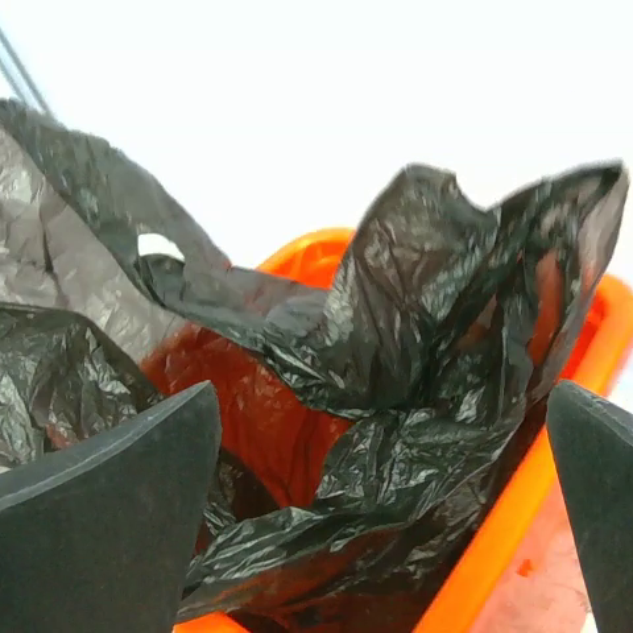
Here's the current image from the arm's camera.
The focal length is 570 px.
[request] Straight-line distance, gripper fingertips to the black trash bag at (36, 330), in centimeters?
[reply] Approximately 22.5 cm
